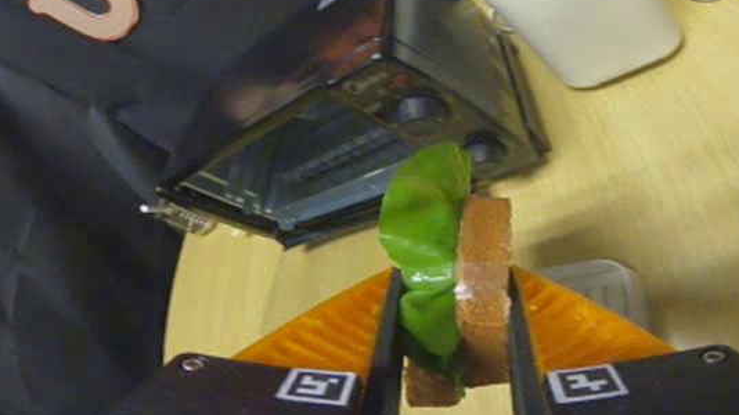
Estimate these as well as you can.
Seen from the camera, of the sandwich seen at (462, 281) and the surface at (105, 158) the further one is the surface at (105, 158).
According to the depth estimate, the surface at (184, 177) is 44 cm from the camera.
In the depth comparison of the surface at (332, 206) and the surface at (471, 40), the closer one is the surface at (471, 40).
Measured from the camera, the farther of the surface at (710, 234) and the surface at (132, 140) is the surface at (132, 140).
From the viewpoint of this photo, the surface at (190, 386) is 8 cm away.
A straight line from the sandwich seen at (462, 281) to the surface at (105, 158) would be 143 cm long.
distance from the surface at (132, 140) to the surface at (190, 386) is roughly 137 cm
